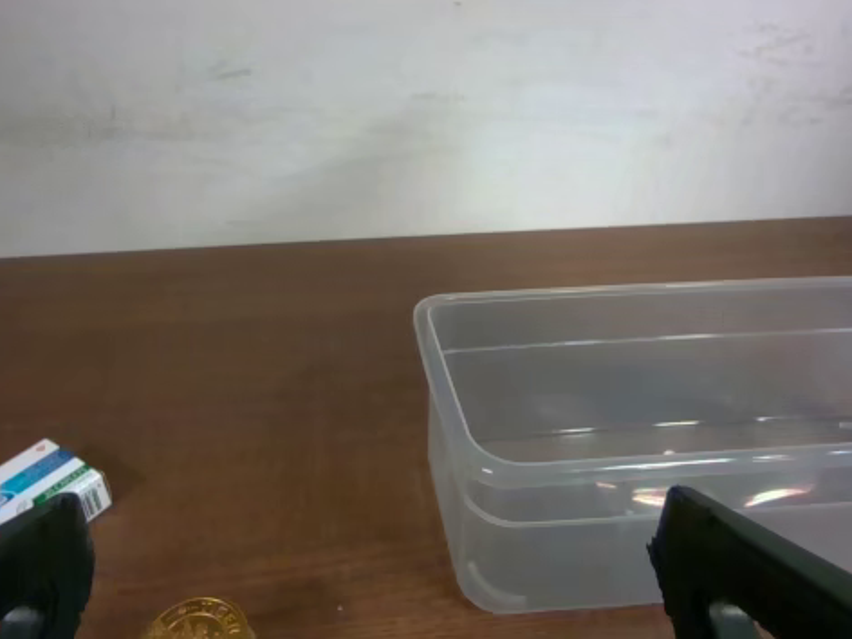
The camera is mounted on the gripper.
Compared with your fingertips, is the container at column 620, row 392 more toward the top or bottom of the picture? top
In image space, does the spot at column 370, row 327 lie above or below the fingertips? above
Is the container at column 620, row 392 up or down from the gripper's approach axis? down
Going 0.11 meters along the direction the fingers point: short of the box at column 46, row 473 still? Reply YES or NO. YES
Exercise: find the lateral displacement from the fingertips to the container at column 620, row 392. 0.143 meters to the right
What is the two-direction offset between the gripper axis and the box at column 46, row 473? 0.172 meters to the left / 0.134 meters down
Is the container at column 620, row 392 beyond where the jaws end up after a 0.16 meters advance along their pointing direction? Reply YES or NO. YES
